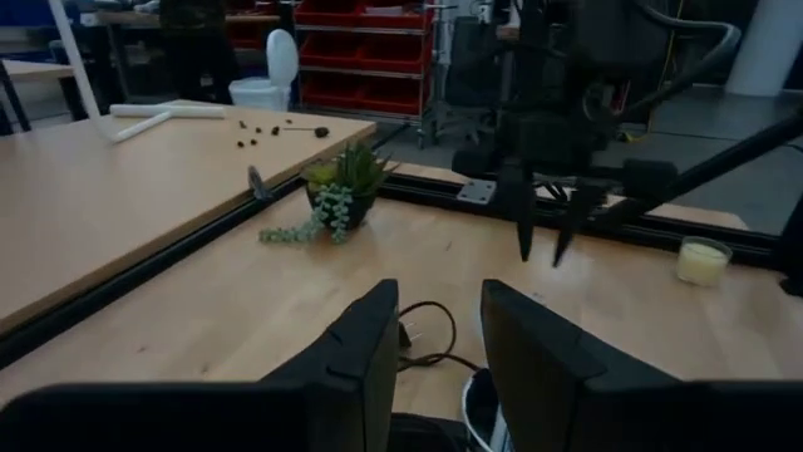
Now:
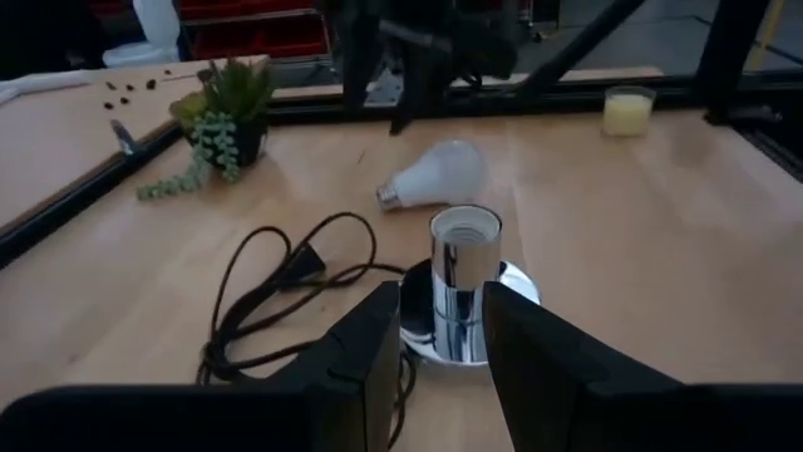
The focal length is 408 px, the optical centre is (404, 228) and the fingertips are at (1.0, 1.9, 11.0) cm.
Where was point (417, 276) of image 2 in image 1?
[488, 379]
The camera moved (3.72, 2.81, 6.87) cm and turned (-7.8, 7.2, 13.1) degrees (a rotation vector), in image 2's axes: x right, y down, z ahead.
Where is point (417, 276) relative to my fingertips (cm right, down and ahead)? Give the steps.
Same point in image 1: (488, 379)
Lens distortion: small
Without the rotation = (488, 379) rotated by (7.8, -7.2, -13.1) degrees = (458, 301)
Shift in x = 458 - 417 = 41 px
Pixels from centre = 458 - 404 = 54 px
Depth = (focal length · move right - pixels from centre · move ahead) / shift = (408 · 3.72 - 54 · 6.87) / 41 = (1517.76 - 370.98) / 41 = 1146.78 / 41 = 28.0 cm
Right of the camera = (x - centre x) · depth / focal length = (417 - 404) · 28.0 / 408 = 0.9 cm
Down from the camera = (y - centre y) · depth / focal length = (276 - 228) · 28.0 / 408 = 3.3 cm
Offset = (right, down, depth) - fingertips = (0.9, 3.3, 28.0) - (1.0, 1.9, 11.0) = (-0.1, 1.4, 17.0) cm
Is that point where the fingertips would close? no
